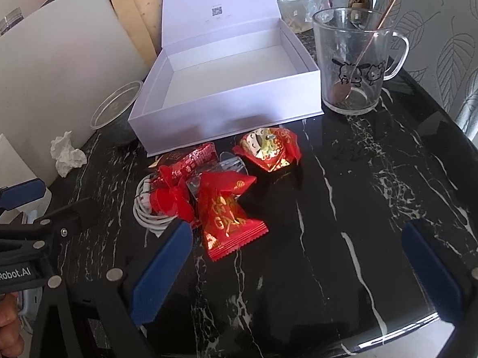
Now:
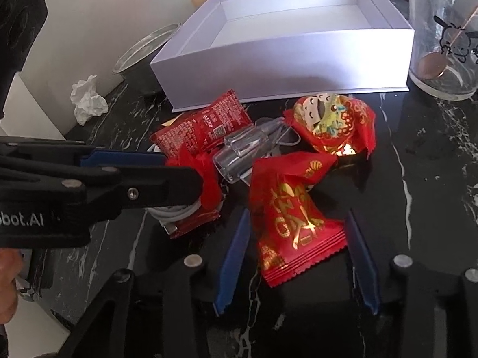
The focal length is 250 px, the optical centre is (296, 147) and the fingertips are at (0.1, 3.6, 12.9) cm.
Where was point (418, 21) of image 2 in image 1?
[324, 60]
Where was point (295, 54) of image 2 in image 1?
[233, 103]
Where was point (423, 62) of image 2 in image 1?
[332, 90]
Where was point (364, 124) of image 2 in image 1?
[290, 143]
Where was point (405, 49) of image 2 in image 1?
[314, 85]
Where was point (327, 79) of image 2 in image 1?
[260, 117]
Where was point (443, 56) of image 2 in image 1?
[344, 85]
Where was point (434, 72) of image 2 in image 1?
[340, 97]
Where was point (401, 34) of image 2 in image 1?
[309, 75]
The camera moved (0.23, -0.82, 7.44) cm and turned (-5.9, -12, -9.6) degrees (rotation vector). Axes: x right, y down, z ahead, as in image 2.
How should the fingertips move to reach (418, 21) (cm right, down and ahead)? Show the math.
Same point in image 1: (324, 60)
Lens distortion: too large to triangulate
Depth ≈ 15.7 cm
Right of the camera ≈ 9.3 cm
Down from the camera ≈ -9.6 cm
Offset = (right, down, depth) - fingertips = (9.3, -9.6, 15.7) - (0.1, 3.6, 12.9) = (9.2, -13.2, 2.8) cm
Is that point where the fingertips would close? no
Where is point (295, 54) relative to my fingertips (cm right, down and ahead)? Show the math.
Same point in image 1: (233, 103)
Lens distortion: too large to triangulate
Depth ≈ 18.1 cm
Right of the camera ≈ -0.1 cm
Down from the camera ≈ -7.0 cm
Offset = (right, down, depth) - fingertips = (-0.1, -7.0, 18.1) - (0.1, 3.6, 12.9) = (-0.2, -10.6, 5.2) cm
Is that point where the fingertips would close? no
